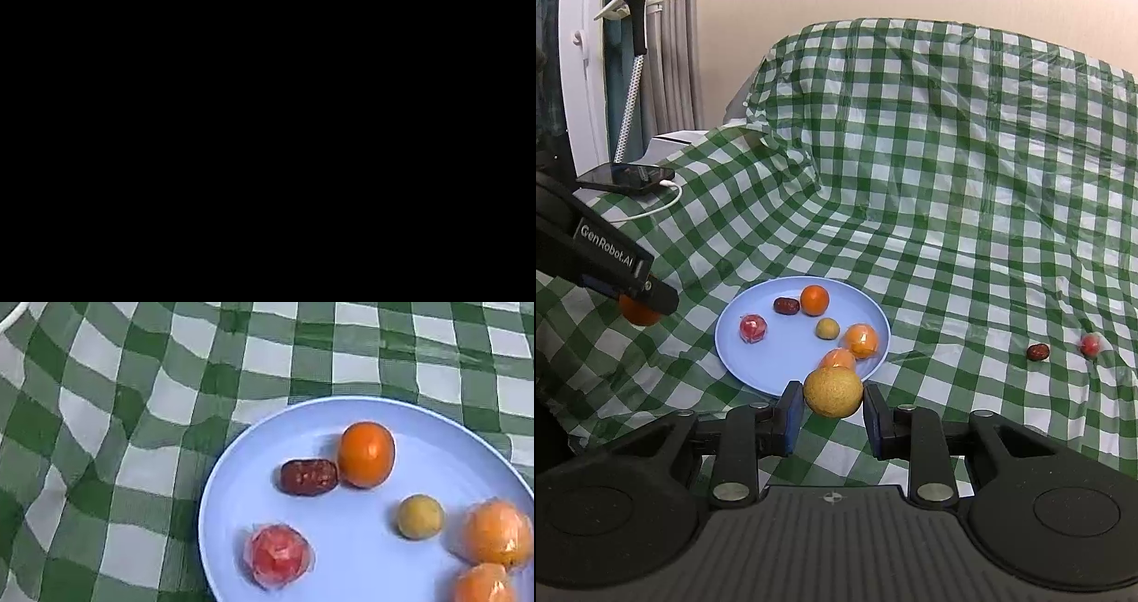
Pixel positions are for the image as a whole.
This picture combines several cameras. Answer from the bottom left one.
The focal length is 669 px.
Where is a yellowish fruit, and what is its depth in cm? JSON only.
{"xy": [418, 515], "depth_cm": 36.6}
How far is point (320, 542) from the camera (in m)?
0.366
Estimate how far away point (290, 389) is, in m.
0.435
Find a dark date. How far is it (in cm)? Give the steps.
Position in the image: (309, 474)
Opposite edges: (276, 477), (337, 477)
Apparent size = 337 - 276 = 61 px
Actual size ≈ 3.4 cm
Depth = focal length × actual size / apparent size = 669 × 3.4 / 61 = 37.3 cm
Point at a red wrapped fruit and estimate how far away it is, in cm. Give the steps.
Position in the image: (277, 553)
Opposite edges: (249, 576), (301, 534)
Apparent size = √((301 - 249)² + (576 - 534)²) = 67 px
Actual size ≈ 3.3 cm
Depth = focal length × actual size / apparent size = 669 × 3.3 / 67 = 33.0 cm
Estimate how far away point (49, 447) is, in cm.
29.5
